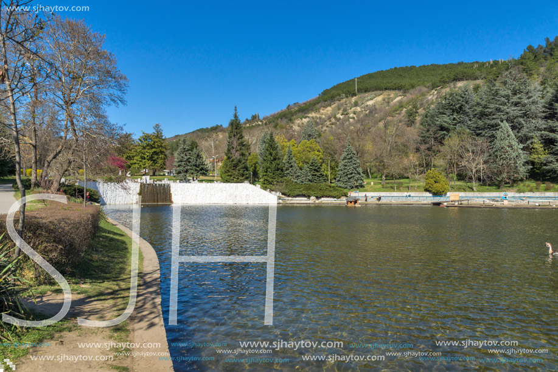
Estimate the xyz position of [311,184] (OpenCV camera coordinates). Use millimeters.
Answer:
(4781, -180, 48250)

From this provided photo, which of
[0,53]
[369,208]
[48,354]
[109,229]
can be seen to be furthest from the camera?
[369,208]

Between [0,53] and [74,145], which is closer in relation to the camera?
[0,53]

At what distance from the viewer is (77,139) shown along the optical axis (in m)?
19.3

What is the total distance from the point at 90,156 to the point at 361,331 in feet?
62.5

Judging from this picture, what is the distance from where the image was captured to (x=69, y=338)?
523 cm

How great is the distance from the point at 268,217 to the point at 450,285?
20453 mm

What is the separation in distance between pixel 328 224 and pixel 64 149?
18.4 meters

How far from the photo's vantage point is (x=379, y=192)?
161ft

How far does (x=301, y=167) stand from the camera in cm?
6288

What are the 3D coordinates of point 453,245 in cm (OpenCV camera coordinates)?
(907, 307, 1691)

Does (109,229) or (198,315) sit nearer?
(198,315)

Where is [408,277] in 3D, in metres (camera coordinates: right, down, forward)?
(4.47, 3.18, 11.27)

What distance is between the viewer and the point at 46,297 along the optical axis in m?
6.61

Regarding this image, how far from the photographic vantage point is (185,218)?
91.8 ft

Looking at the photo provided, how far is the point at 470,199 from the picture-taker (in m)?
43.7

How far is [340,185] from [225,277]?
1702 inches

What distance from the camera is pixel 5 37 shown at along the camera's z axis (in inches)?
233

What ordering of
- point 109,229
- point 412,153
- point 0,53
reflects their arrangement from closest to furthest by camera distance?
point 0,53 → point 109,229 → point 412,153

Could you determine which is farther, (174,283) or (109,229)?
(109,229)

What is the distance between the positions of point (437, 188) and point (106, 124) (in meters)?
42.0

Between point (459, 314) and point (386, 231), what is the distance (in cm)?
1312

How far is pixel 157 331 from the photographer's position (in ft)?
20.8
